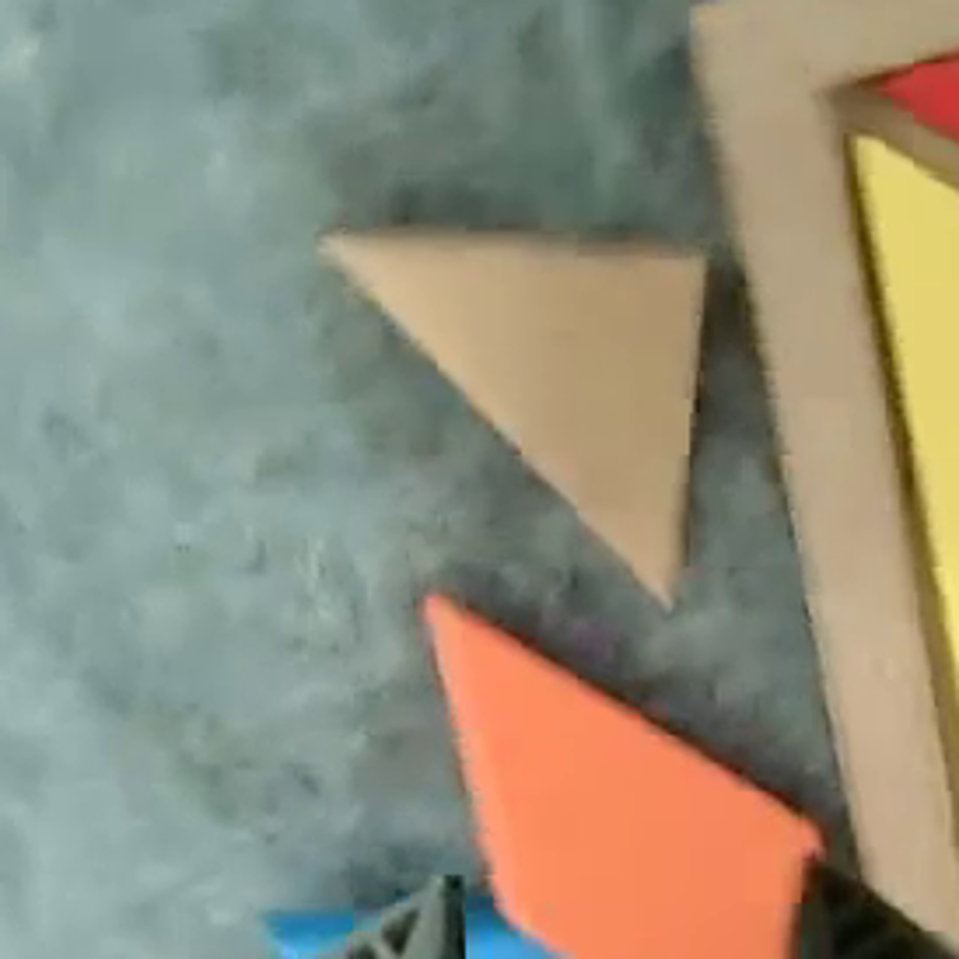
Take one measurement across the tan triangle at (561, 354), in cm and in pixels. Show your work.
Physical size: about 2.2 cm
Opposite edges: (491, 423), (675, 246)
Size in pixels = sqrt((675 - 491)^2 + (423 - 246)^2) = 255 px
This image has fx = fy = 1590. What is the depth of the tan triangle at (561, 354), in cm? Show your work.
Depth = focal length * physical size / size in pixels = 1590 * 2.2 / 255 = 13.7 cm
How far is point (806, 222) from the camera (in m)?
0.132
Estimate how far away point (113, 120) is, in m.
0.133
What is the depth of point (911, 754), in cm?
15.4
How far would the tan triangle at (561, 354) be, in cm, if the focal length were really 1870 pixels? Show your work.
Depth = focal length * physical size / size in pixels = 1870 * 2.2 / 255 = 16.1 cm
